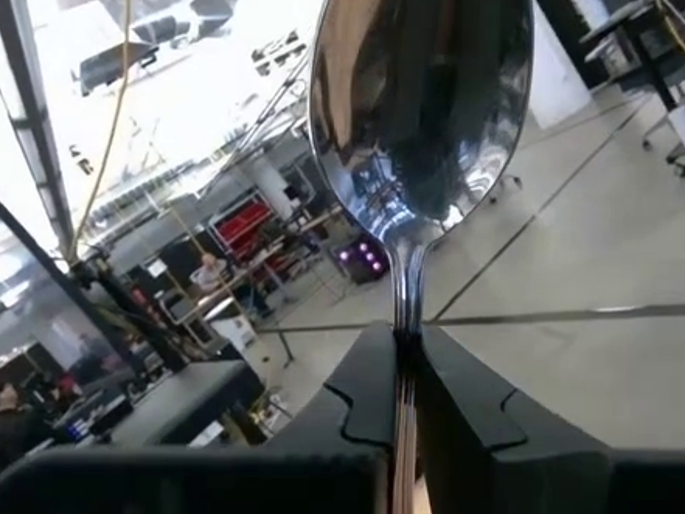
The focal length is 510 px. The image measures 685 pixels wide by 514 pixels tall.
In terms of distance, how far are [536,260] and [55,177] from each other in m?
3.215

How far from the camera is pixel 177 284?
16.422 ft

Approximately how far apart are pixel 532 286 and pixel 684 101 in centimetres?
146.5

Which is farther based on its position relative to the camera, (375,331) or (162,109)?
(162,109)

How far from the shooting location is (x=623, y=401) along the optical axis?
173.5 centimetres

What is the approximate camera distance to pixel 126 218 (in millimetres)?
4779

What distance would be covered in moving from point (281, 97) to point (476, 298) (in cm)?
310.8

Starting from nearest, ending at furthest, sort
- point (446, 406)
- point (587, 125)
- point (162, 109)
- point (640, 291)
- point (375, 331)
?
point (446, 406) → point (375, 331) → point (640, 291) → point (162, 109) → point (587, 125)

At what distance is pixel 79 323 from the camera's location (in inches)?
33.19

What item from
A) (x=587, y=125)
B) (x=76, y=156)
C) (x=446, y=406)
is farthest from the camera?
(x=587, y=125)

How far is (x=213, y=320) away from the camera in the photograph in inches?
200.26

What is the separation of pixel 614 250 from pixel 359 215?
9.897ft

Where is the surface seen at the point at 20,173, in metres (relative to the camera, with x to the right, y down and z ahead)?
(-2.059, -0.538, 3.287)

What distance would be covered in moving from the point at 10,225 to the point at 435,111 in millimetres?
827

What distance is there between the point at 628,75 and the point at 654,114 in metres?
1.184

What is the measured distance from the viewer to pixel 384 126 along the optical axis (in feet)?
0.299

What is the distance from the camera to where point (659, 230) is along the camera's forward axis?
2.599 m

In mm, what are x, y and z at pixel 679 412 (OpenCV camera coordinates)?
(1059, 488, 1540)

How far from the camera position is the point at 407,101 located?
8.9cm

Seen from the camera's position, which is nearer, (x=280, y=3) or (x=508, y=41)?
(x=508, y=41)

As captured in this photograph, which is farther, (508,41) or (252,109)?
(252,109)

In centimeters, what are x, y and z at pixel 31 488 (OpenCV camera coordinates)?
(-2.1, 1.6, 3.5)

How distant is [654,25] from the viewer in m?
2.809
